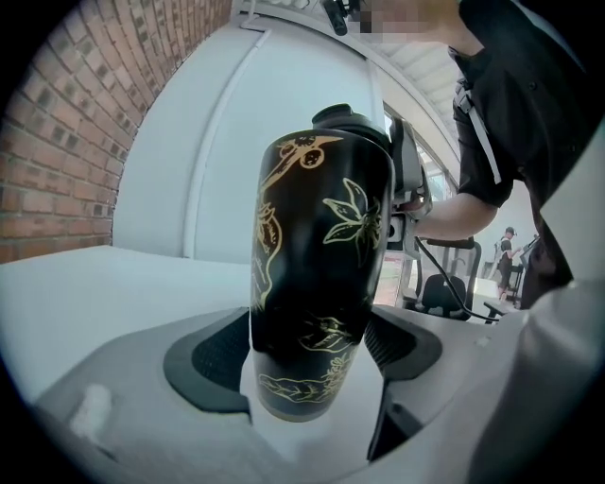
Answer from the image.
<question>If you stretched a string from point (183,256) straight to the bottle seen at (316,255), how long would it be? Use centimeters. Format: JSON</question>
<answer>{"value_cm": 60.0}</answer>
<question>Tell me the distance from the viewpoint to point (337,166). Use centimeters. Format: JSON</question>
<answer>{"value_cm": 6.7}</answer>
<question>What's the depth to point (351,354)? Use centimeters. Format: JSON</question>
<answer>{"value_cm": 8.2}</answer>
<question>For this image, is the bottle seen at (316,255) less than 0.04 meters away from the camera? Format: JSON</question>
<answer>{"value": false}</answer>
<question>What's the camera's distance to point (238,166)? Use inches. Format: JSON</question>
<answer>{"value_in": 20.2}</answer>
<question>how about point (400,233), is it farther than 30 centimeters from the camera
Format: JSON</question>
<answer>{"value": false}</answer>
